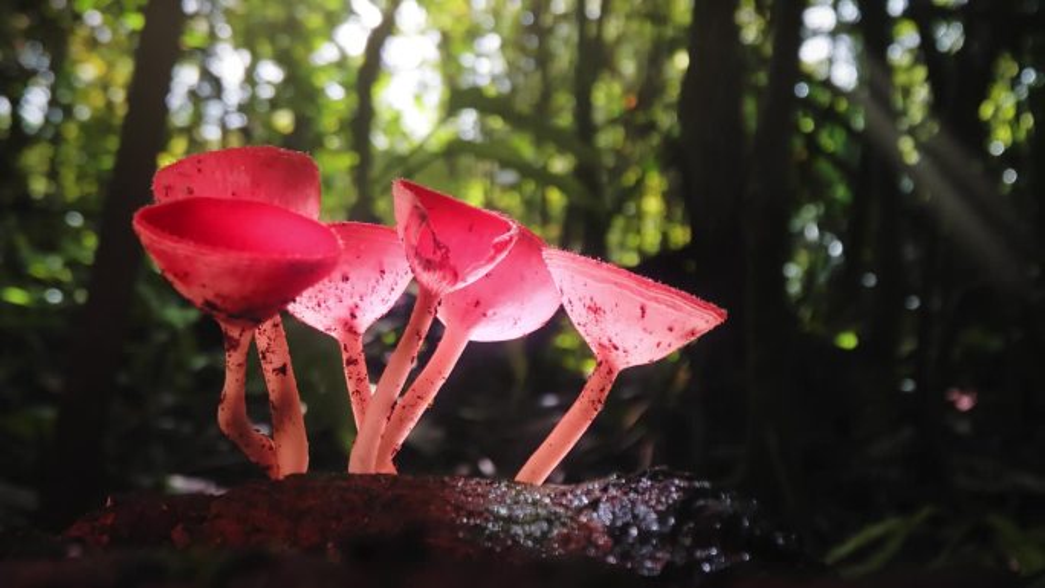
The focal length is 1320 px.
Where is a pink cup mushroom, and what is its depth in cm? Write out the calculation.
Pixel: (278, 191)
Endpoints: (236, 148), (300, 472)
Apparent size = sqrt((300 - 236)^2 + (472 - 148)^2) = 330 px
Real size ≈ 5.0 cm
Depth = focal length * real size / apparent size = 1320 * 5.0 / 330 = 20.0 cm
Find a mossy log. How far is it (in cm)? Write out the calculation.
Pixel: (463, 520)
Endpoints: (84, 520), (799, 550)
Apparent size = sqrt((799 - 84)^2 + (550 - 520)^2) = 716 px
Real size ≈ 10.4 cm
Depth = focal length * real size / apparent size = 1320 * 10.4 / 716 = 19.2 cm
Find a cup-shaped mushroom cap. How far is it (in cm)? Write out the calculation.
Pixel: (236, 254)
Endpoints: (138, 235), (330, 269)
Apparent size = sqrt((330 - 138)^2 + (269 - 235)^2) = 195 px
Real size ≈ 2.6 cm
Depth = focal length * real size / apparent size = 1320 * 2.6 / 195 = 17.6 cm
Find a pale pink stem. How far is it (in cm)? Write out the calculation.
Pixel: (391, 382)
Endpoints: (355, 472), (430, 290)
Apparent size = sqrt((430 - 355)^2 + (472 - 290)^2) = 197 px
Real size ≈ 3.1 cm
Depth = focal length * real size / apparent size = 1320 * 3.1 / 197 = 20.8 cm
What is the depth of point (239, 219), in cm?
18.7
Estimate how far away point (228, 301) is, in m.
0.180
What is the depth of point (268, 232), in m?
0.188
